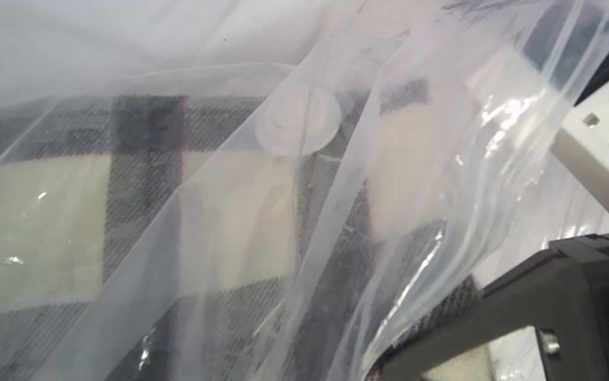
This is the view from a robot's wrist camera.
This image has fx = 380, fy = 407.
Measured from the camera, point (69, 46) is 39 centimetres away.
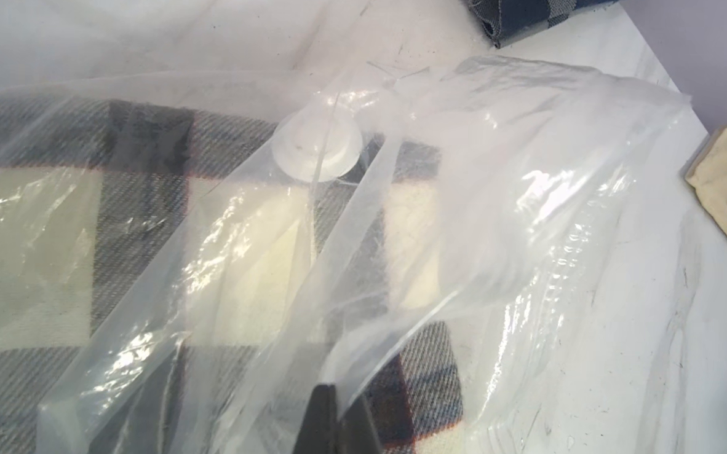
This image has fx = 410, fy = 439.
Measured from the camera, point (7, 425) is 18 centimetres away.
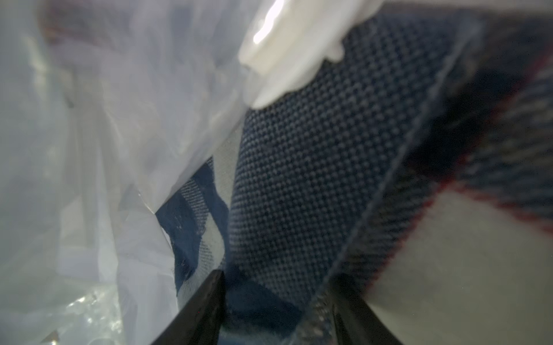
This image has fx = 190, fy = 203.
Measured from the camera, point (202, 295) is 8 centimetres away.
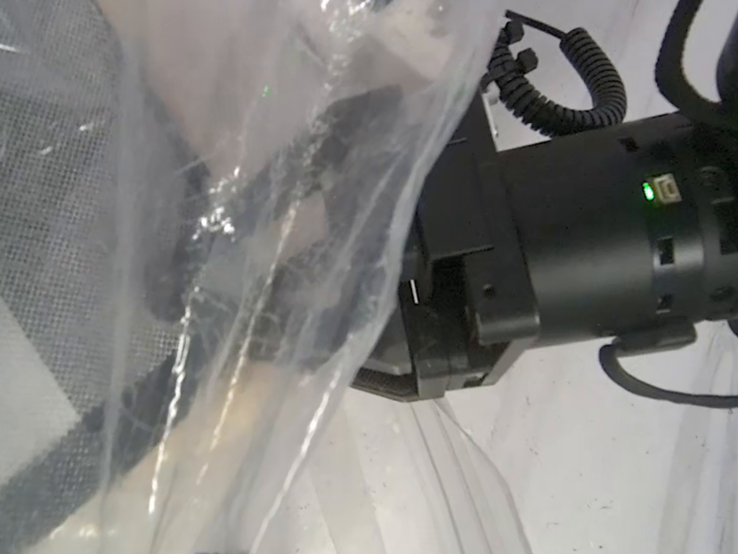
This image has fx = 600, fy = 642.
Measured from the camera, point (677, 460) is 38 centimetres away.
